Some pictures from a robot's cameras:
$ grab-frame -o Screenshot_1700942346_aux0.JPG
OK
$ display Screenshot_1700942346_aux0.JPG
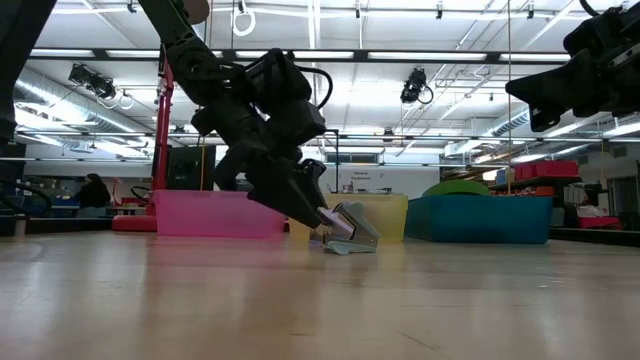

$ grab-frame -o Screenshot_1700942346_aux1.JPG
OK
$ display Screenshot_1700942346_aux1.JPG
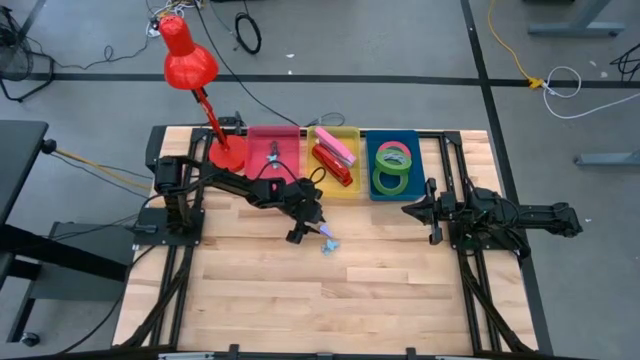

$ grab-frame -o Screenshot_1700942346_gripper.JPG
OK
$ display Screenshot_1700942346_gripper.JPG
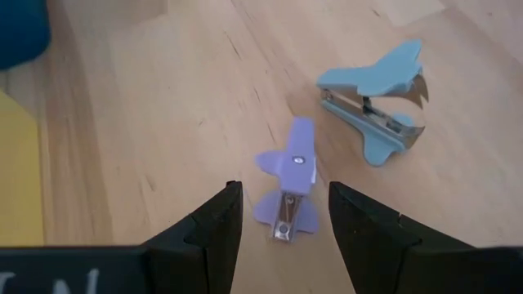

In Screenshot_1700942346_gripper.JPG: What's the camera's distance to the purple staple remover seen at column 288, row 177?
The distance between the lens and the purple staple remover seen at column 288, row 177 is 3.7 inches.
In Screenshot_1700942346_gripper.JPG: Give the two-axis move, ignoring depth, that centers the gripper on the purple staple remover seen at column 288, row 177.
The gripper is lined up with the purple staple remover seen at column 288, row 177 once it moves 0.1 inches left and 0.6 inches up.
